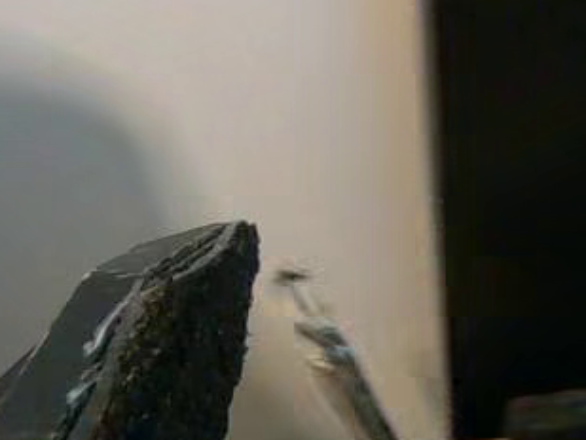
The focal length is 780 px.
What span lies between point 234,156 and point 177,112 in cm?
4.4

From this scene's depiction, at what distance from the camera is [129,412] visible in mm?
75

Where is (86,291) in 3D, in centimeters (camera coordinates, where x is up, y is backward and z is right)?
(-0.7, -8.4, -2.1)

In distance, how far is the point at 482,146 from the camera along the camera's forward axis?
1.026 feet

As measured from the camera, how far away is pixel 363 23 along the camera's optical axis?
0.412m

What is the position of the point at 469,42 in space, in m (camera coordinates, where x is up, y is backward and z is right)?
(0.068, -0.288, 0.068)

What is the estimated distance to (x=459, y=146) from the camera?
32.0 centimetres

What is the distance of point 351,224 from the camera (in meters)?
0.513

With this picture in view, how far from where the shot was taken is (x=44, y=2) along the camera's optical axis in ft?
1.304

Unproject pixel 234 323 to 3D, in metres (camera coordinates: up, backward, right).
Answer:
(-0.013, -0.105, -0.007)

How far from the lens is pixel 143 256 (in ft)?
0.301

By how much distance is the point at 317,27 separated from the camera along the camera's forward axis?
1.356ft

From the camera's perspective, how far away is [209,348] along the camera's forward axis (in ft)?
0.313

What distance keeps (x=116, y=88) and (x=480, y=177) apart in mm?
213

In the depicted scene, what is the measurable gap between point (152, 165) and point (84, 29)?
94 mm
